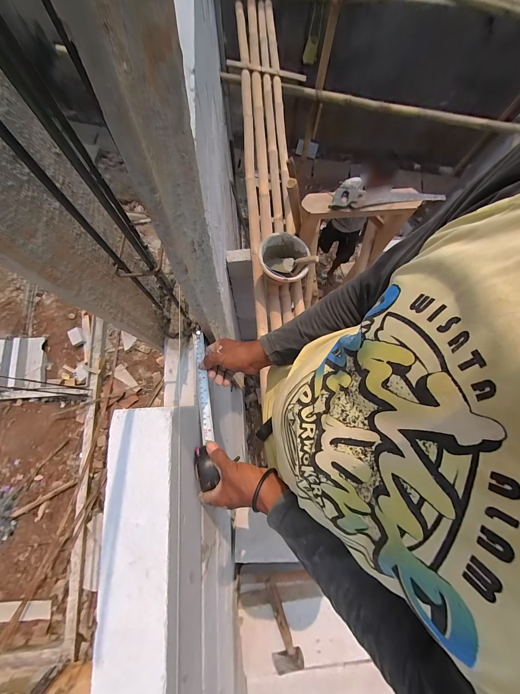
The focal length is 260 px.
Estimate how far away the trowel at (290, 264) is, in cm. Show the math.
Endpoints: (268, 266), (317, 262)
Actual span ≈ 25.5 cm
Apparent span = √((317 − 268)² + (266 − 262)²) = 49 px
Distance from the camera = focal length × actual span / apparent span = 260 × 25.5 / 49 = 135.3 cm
